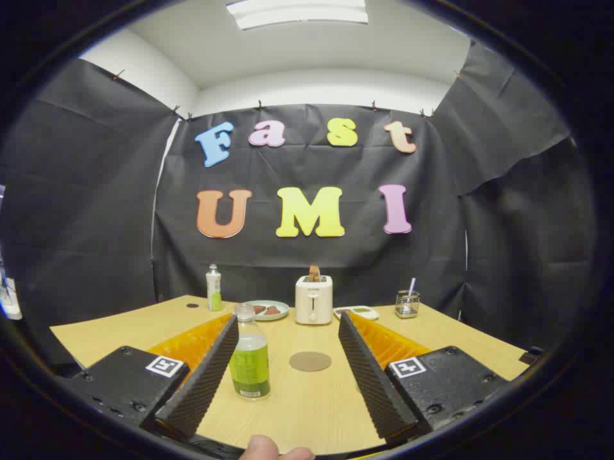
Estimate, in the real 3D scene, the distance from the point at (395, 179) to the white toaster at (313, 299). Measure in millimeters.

About 807 millimetres.

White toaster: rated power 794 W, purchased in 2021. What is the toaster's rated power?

794 W

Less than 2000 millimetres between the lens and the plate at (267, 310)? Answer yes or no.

Yes.

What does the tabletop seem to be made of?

Light-coloured wood

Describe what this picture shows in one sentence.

A wide-angle view between two black gripper jaws shows a wooden table with bottles, a white toaster and dishes, in front of black sheeting decorated with colourful letters.

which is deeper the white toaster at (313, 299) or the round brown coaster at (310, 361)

The white toaster.

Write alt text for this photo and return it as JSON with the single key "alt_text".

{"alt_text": "Fisheye view of a gripper over a wooden table with a toaster, bottles and dishes, and colourful letters reading Fast UMI on a black backdrop"}

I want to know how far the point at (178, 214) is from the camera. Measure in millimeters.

About 930 millimetres.

